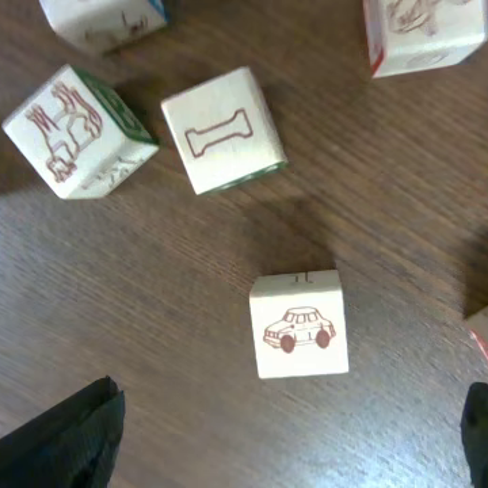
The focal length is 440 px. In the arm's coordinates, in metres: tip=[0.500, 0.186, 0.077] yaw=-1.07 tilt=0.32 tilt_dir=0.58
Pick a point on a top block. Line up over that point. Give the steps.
Top block: at (99, 25)
Going straight down, the gripper lands at: (294, 329)
Offset right in the image ≈ -0.066 m
Offset up in the image ≈ 0.101 m
Image right, in the arm's axes = (cos(yaw), sin(yaw)) = (cos(-1.07), sin(-1.07)) = (0.480, -0.877)
Image up, in the arm's axes = (-sin(yaw), cos(yaw)) = (0.877, 0.480)
Move = offset right × image right + offset up × image up = -0.066 × (0.480, -0.877) + 0.101 × (0.877, 0.480) = (0.057, 0.106) m
Goal = tip + move = (0.500, 0.186) + (0.057, 0.106) = (0.557, 0.292) m
Length of the move = √(0.057² + 0.106²) = 0.120 m
Already lined up (within 0.02 m)? 0.120 ≥ 0.02, so no
